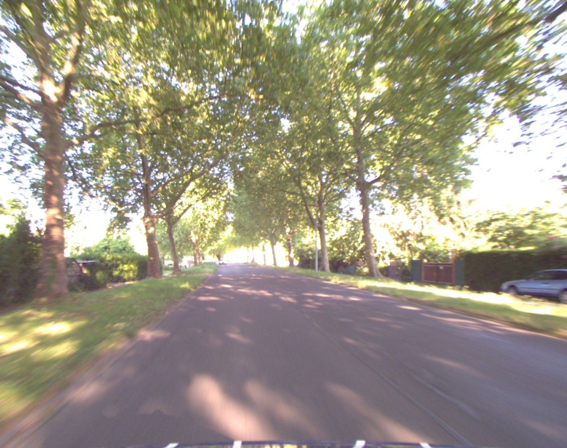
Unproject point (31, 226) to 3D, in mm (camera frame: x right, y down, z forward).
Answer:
(-13846, 121, 18307)

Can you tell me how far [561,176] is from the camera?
12206 mm

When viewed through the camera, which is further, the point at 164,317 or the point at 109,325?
the point at 164,317

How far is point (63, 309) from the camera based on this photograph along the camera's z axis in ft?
31.7

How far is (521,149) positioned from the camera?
1300 centimetres

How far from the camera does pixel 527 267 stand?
19.3 metres

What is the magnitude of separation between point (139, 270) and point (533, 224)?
32453 millimetres

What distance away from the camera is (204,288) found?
19.2 meters

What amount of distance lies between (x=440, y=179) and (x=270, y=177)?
733 inches

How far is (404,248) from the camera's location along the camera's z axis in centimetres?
3485

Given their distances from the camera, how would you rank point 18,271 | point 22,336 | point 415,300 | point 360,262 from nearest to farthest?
point 22,336
point 415,300
point 18,271
point 360,262

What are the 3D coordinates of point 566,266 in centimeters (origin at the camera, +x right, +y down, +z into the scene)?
(1209, 193, 1741)

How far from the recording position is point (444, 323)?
8999 mm

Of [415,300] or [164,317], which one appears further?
[415,300]

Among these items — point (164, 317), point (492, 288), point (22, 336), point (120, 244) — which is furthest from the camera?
point (120, 244)

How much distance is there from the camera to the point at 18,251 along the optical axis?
49.7 feet

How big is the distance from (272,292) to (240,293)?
147 centimetres

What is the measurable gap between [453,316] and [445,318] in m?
0.31

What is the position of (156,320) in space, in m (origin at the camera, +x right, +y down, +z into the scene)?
(-3.37, 2.52, 8.95)

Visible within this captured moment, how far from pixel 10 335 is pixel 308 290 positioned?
12.9 m

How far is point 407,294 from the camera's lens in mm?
14017

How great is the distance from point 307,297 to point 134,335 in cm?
878

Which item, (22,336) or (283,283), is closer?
(22,336)
